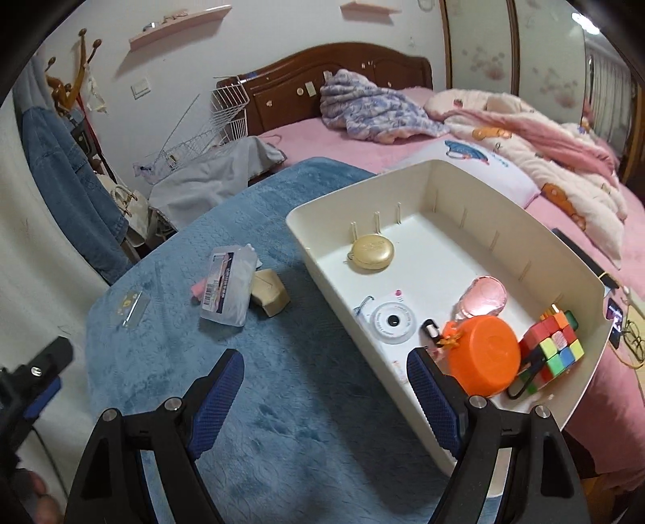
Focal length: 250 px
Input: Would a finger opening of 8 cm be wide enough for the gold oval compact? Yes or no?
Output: yes
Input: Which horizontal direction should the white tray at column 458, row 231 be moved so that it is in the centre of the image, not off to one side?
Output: left
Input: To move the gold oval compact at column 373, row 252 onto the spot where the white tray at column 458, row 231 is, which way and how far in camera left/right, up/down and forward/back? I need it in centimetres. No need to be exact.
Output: 13 right / 4 up / 2 forward
